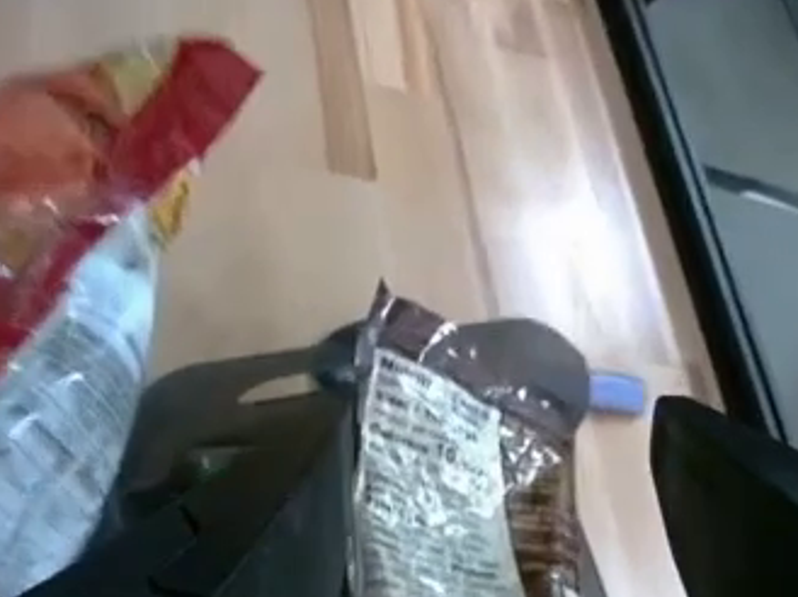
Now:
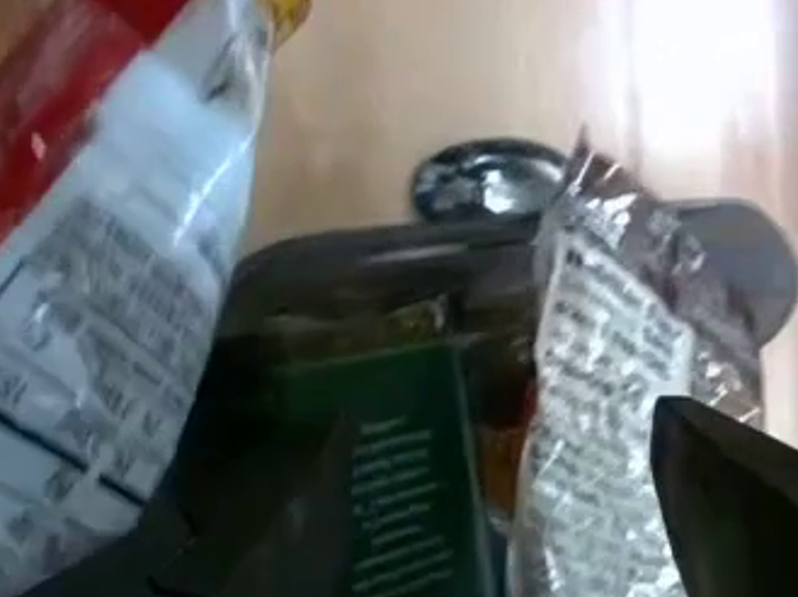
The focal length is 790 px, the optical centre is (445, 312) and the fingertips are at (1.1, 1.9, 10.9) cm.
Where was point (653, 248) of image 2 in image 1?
[454, 356]
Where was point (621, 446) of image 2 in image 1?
[440, 484]
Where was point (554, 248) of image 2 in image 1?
[371, 359]
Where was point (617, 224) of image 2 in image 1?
[421, 340]
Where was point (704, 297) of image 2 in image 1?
[506, 388]
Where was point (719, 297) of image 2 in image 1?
[522, 390]
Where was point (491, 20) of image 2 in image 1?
[357, 236]
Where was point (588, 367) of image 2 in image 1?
[406, 434]
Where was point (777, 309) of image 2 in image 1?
[581, 394]
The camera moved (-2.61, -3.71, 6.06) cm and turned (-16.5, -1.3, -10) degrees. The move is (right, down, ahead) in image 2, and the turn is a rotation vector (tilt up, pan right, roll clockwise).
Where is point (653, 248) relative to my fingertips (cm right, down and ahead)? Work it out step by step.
Match in image 1: (454, 356)
Lens distortion: small
With the camera's turn undone = (454, 356) rotated by (16.5, 1.3, 10) degrees = (485, 129)
Disparity in x = 485 - 653 = -168 px
Pixels from centre = 485 - 445 = 40 px
Depth = (focal length * move right - pixels from centre * move ahead) / disparity = (790 * (-2.61) - 40 * 6.06) / (-168) = (-2061.9 - 242.4) / (-168) = -2304.3 / (-168) = 13.7 cm
Right of the camera = (x - centre x) * depth / focal length = (653 - 445) * 13.7 / 790 = 3.6 cm
Down from the camera = (y - centre y) * depth / focal length = (248 - 312) * 13.7 / 790 = -1.1 cm
Offset = (right, down, depth) - fingertips = (3.6, -1.1, 13.7) - (1.1, 1.9, 10.9) = (2.5, -3.0, 2.8) cm
Would closing now pinch that exact spot? no
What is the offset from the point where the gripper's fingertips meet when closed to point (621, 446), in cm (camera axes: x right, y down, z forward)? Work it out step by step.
Match in image 1: (440, 484)
Lens distortion: small
With the camera's turn undone = (440, 484) rotated by (16.5, 1.3, 10) degrees = (448, 253)
Disparity in y = 253 - 446 = -193 px
Pixels from centre = 253 - 312 = -59 px
Depth = (focal length * move down - pixels from centre * move ahead) / disparity = (790 * (-3.71) - (-59) * 6.06) / (-193) = (-2930.9 - (-357.54)) / (-193) = -2573.36 / (-193) = 13.3 cm
Right of the camera = (x - centre x) * depth / focal length = (621 - 445) * 13.3 / 790 = 3.0 cm
Down from the camera = (y - centre y) * depth / focal length = (446 - 312) * 13.3 / 790 = 2.3 cm
Offset = (right, down, depth) - fingertips = (3.0, 2.3, 13.3) - (1.1, 1.9, 10.9) = (1.9, 0.4, 2.4) cm
Would closing now pinch that exact spot? no
